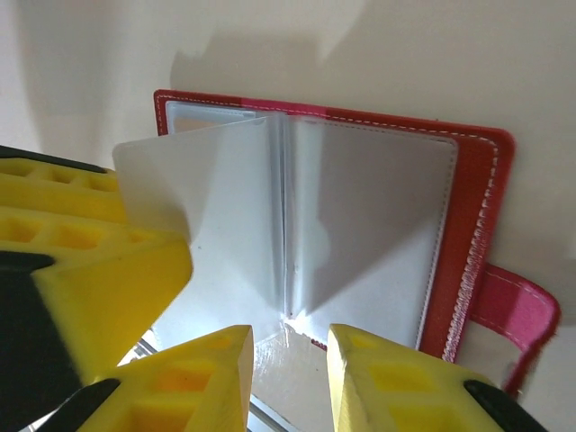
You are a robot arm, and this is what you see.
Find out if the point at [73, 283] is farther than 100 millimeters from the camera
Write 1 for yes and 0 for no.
0
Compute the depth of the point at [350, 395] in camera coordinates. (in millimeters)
65 millimeters.
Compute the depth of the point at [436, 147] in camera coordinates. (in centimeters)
10.0 centimeters.
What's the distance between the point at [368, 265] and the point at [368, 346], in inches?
1.9 inches.
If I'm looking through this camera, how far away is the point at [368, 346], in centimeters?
7.8 centimeters.
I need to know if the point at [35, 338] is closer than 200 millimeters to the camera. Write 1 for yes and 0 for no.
1
